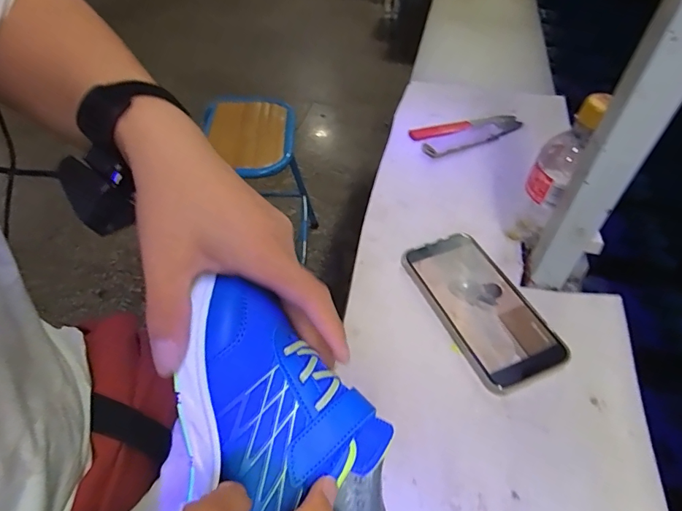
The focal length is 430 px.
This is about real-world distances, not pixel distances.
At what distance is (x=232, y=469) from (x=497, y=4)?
1131 mm

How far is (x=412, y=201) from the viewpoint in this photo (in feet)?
1.637

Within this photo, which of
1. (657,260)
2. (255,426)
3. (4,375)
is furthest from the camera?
(657,260)

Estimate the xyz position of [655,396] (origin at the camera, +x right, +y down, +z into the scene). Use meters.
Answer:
(0.310, 0.139, 0.428)

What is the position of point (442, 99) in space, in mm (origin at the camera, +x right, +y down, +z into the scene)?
(159, -244, 679)

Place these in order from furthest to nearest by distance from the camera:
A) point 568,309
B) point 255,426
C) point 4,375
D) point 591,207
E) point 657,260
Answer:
point 657,260 → point 568,309 → point 591,207 → point 4,375 → point 255,426

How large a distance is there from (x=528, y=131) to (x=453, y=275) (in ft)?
1.030

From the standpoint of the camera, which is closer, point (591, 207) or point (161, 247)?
point (161, 247)

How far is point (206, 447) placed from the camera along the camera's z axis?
0.235m

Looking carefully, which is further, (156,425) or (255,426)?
(156,425)

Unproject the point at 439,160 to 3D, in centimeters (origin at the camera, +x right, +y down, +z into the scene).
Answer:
(12.9, -12.4, 56.4)

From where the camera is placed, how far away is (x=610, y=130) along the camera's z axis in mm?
297

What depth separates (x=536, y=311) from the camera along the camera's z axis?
39.3cm

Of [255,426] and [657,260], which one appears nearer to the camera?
[255,426]

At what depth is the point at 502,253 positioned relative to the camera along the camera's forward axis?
0.447 metres

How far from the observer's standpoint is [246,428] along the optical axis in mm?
236

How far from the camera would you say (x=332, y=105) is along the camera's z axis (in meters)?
2.218

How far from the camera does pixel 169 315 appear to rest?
9.31 inches

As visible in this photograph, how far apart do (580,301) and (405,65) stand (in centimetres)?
218.5

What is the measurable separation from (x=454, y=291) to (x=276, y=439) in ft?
0.763

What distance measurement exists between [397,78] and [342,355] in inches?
87.03

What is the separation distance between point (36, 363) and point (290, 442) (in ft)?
0.735

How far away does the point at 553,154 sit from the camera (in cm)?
39.3
